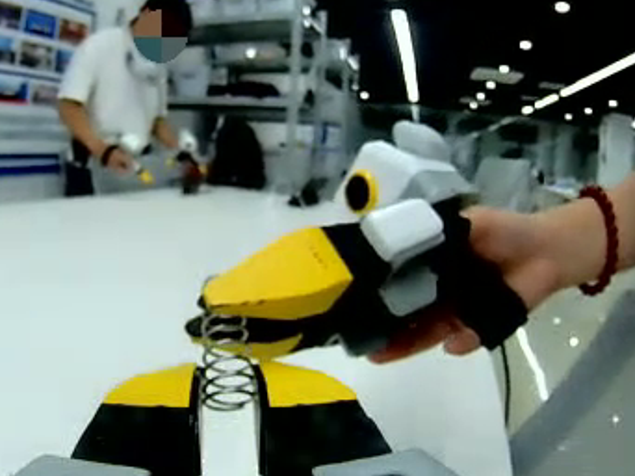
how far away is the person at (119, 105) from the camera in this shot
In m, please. 1.29 meters
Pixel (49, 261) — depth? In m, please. 0.56 meters
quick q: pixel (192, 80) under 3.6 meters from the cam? Yep
